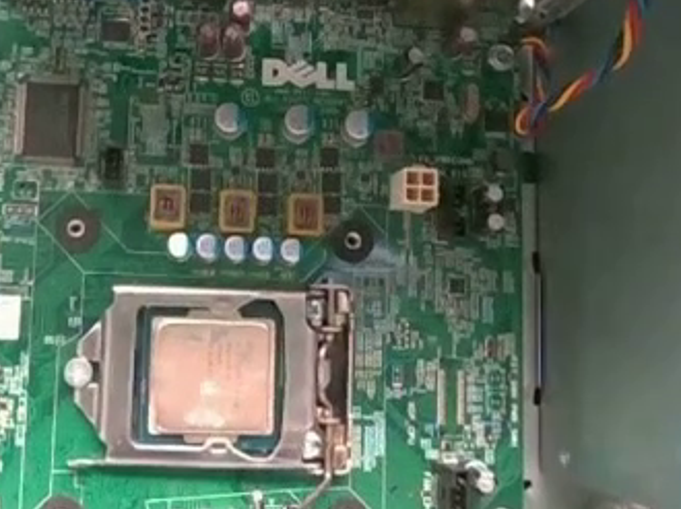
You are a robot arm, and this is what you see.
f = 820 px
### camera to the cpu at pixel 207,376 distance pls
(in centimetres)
Approximately 21.0 centimetres.

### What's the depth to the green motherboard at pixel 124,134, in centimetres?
Around 21.6 centimetres.

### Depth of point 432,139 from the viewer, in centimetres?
I'd say 23.5 centimetres.

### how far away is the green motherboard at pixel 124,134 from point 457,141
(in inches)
Around 3.7 inches, point to point.

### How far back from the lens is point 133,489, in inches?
Roughly 8.2 inches from the viewpoint.

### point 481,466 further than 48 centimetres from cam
no

